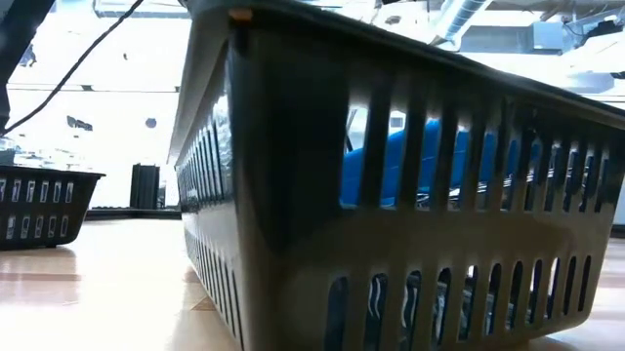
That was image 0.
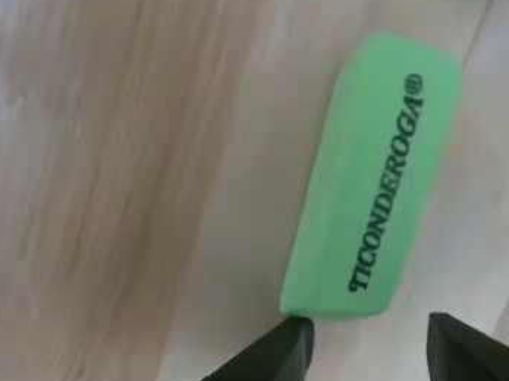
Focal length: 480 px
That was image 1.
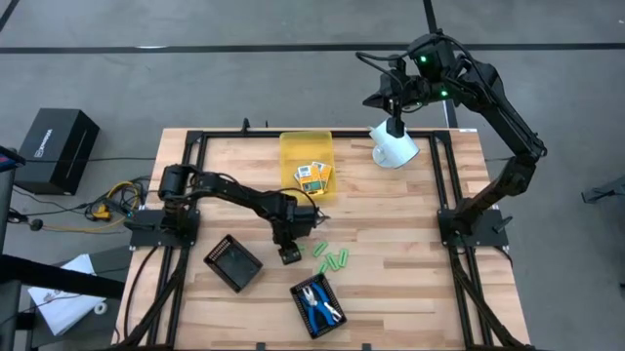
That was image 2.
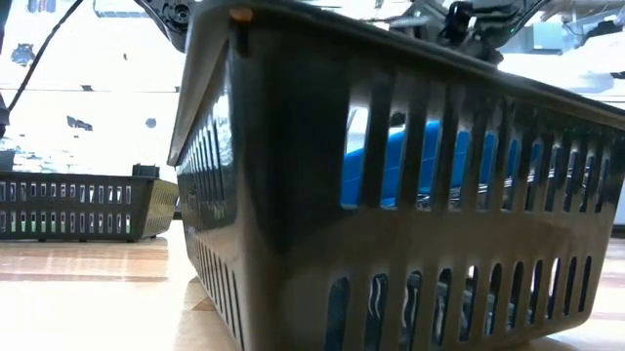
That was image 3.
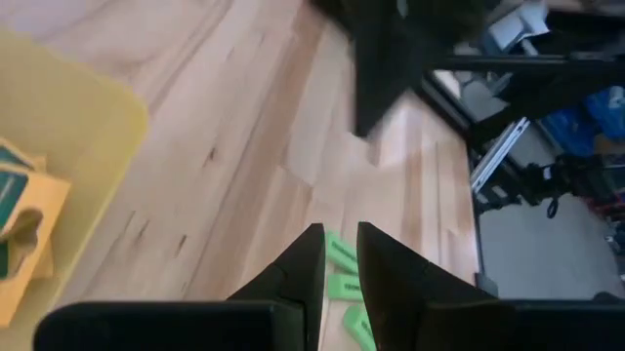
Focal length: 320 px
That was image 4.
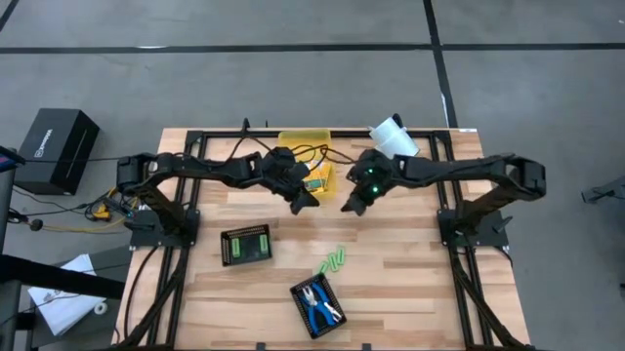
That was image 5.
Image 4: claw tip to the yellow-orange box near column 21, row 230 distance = 15.3 centimeters
